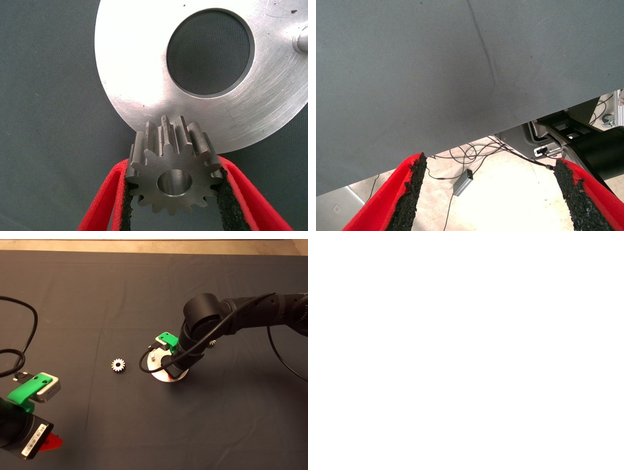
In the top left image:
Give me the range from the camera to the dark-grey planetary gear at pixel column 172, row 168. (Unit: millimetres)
approximately 76 millimetres

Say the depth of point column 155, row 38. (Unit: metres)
approximately 0.106 metres

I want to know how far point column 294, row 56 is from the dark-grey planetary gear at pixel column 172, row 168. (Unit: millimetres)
approximately 96 millimetres

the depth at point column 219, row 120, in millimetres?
approximately 122 millimetres

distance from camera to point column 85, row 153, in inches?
approximately 5.9 inches

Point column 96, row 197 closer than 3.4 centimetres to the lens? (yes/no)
no

